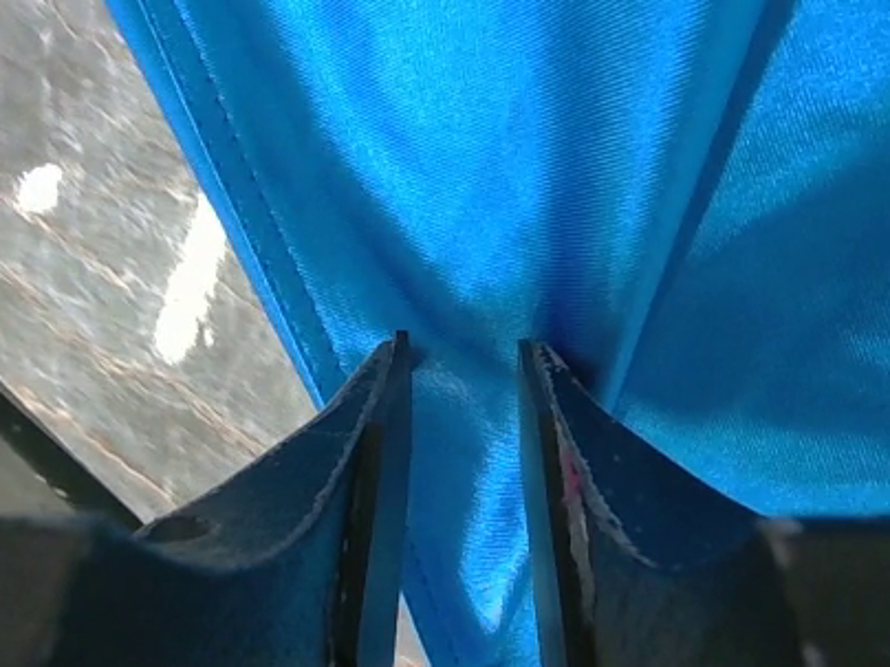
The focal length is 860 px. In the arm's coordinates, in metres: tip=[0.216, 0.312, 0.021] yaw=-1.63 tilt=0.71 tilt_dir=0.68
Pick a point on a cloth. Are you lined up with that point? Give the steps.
Cloth: at (723, 56)
Where the gripper would land if lowered straight down: (481, 350)
Offset right in the picture ≈ 0.039 m
Offset up in the picture ≈ 0.054 m
Picture right, in the arm's axes = (cos(yaw), sin(yaw)) = (cos(-1.63), sin(-1.63)) = (-0.059, -0.998)
Picture up, in the arm's axes = (-sin(yaw), cos(yaw)) = (0.998, -0.059)
Move = offset right × picture right + offset up × picture up = 0.039 × (-0.059, -0.998) + 0.054 × (0.998, -0.059) = (0.052, -0.042) m
New position = tip + move = (0.216, 0.312) + (0.052, -0.042) = (0.268, 0.270) m
Length of the move = √(0.052² + (-0.042)²) = 0.067 m
Lined up (within 0.02 m)? 0.067 ≥ 0.02, so no
